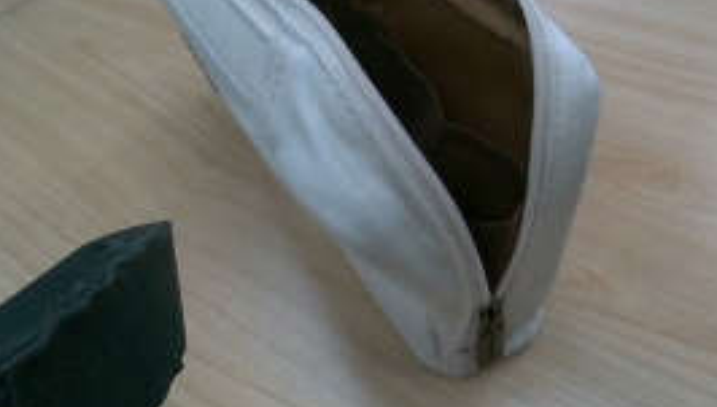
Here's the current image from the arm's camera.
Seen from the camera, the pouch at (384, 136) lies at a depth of 135 millimeters.
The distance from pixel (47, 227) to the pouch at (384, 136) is 205 millimeters.
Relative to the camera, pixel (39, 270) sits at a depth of 261 millimeters.
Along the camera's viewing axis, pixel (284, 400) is 200 millimeters out.
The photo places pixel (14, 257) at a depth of 269 millimeters.
